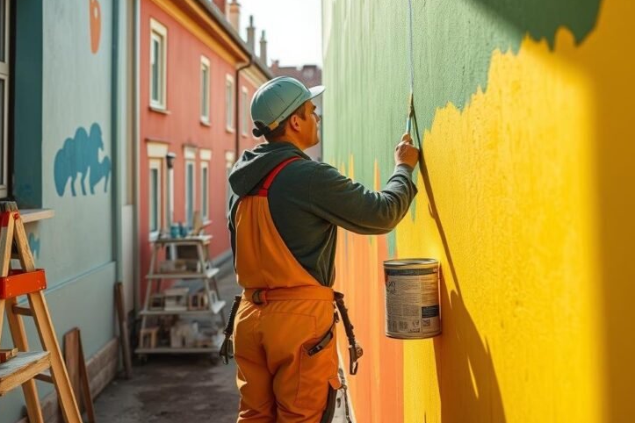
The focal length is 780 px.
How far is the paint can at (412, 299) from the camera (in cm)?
224.0
